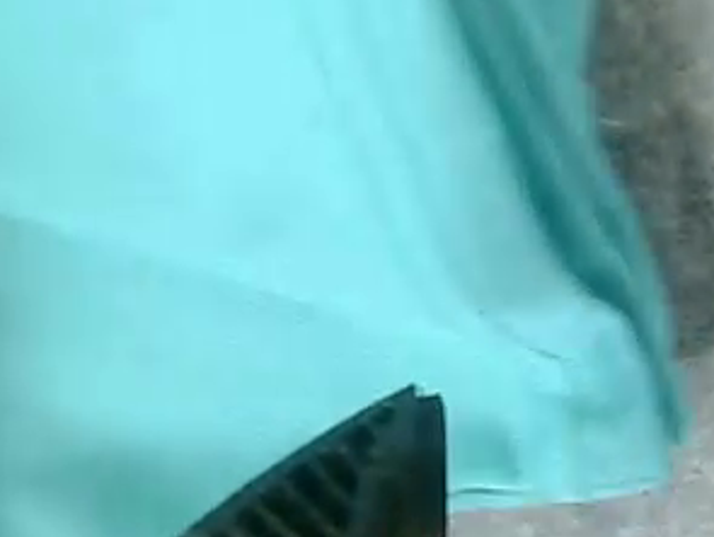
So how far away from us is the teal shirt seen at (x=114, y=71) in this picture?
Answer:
It's about 0.159 meters away.
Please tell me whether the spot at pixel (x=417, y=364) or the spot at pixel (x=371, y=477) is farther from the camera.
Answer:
The spot at pixel (x=417, y=364) is further away.
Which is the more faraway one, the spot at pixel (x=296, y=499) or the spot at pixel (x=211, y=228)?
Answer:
the spot at pixel (x=211, y=228)
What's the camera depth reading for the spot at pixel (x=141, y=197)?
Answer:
Close to 0.168 meters.
